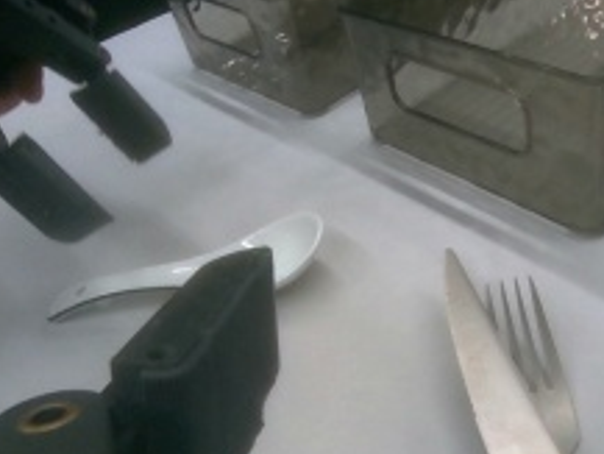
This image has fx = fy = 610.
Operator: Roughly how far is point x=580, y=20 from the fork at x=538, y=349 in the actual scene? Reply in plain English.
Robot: Point x=580, y=20 and the fork at x=538, y=349 are 27.6 cm apart.
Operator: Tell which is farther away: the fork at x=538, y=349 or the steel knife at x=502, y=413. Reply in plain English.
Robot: For the fork at x=538, y=349 versus the steel knife at x=502, y=413, the deeper object is the fork.
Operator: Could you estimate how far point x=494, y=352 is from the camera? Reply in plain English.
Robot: The distance between the lens and point x=494, y=352 is 19.4 cm.
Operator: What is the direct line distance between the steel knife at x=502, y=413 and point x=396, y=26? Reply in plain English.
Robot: Straight-line distance, the steel knife at x=502, y=413 to point x=396, y=26: 17.4 cm.
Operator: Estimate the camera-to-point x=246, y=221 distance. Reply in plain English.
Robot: Point x=246, y=221 lies at roughly 31.8 cm from the camera.
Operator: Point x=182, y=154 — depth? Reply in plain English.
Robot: The distance between the lens and point x=182, y=154 is 38.5 cm.
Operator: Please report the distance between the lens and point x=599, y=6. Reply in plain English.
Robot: Point x=599, y=6 sits 39.6 cm from the camera.
